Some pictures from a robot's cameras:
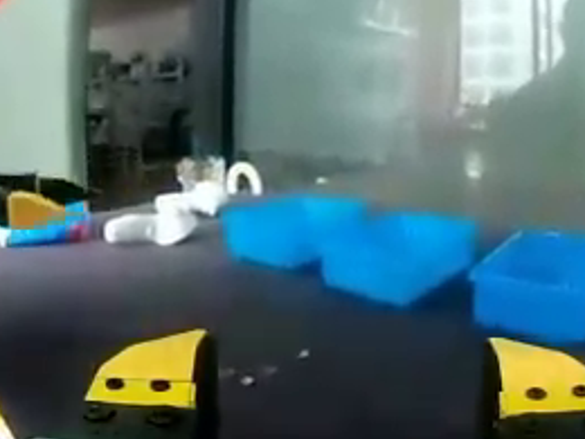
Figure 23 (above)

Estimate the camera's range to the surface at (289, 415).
It's 12 in away.

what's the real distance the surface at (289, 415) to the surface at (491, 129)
Somewhere around 23 in.

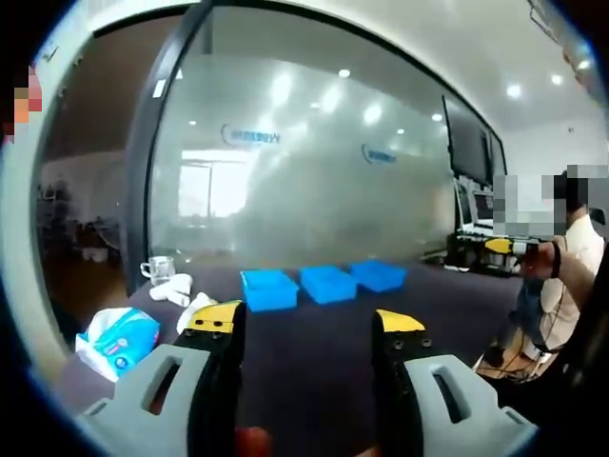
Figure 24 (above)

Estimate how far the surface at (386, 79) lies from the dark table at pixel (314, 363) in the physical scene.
approx 56 in

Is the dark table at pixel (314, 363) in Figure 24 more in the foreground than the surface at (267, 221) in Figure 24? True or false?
True

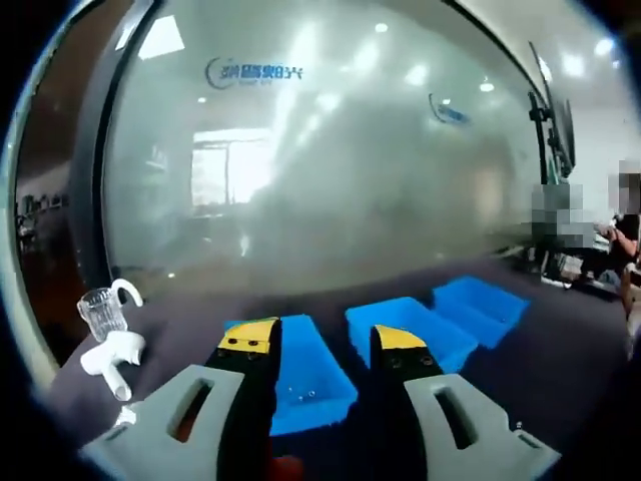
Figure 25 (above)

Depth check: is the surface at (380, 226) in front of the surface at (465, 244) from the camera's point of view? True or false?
True

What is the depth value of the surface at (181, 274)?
Roughly 16 in.

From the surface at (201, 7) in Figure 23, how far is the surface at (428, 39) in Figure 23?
Around 23 in.

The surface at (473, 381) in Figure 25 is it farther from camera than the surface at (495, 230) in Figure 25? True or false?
False

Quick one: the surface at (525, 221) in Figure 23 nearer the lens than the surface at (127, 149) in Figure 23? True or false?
True

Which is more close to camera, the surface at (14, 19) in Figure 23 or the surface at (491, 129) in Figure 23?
The surface at (491, 129) in Figure 23 is the nearer one.

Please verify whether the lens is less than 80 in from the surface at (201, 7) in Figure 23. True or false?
True

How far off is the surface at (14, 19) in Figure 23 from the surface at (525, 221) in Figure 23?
~70 in

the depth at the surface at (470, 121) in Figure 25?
Its depth is about 23 in.

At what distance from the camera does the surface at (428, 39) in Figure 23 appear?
Somewhere near 29 in.

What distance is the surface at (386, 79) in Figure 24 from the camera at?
39 in, roughly.

